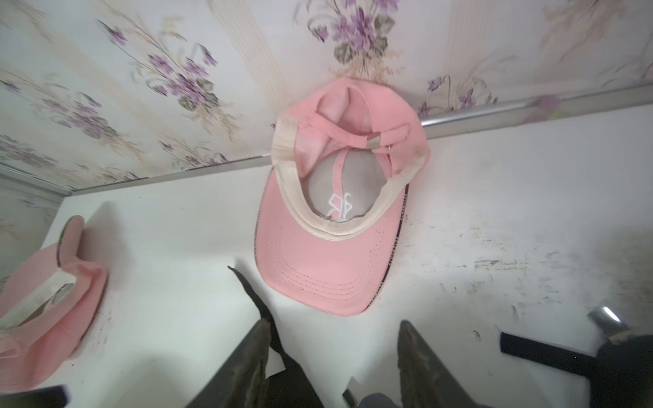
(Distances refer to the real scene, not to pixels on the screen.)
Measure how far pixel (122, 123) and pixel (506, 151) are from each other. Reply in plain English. Measured in 3D, the distance from pixel (122, 123) to pixel (506, 151) is 0.566 m.
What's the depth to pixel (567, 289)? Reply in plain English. From the viewpoint of this photo, pixel (567, 289) is 0.211 m away.
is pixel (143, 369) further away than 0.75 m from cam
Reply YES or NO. NO.
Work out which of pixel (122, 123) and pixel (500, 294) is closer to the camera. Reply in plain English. For pixel (122, 123) versus pixel (500, 294), closer to the camera is pixel (500, 294).
